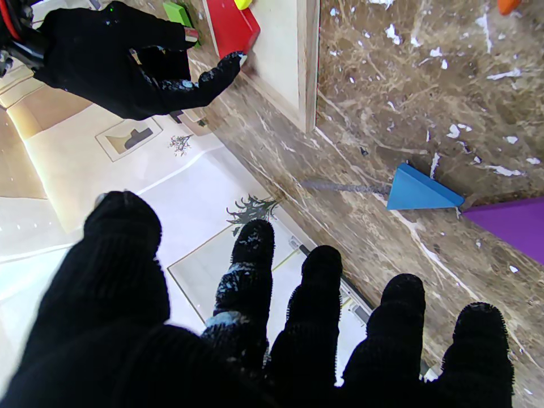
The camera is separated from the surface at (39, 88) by 28.7 inches.
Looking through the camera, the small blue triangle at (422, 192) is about 8.0 inches away.
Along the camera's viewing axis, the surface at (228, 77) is 11.7 inches out.
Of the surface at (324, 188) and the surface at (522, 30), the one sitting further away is the surface at (324, 188).
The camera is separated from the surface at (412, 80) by 6.7 inches.
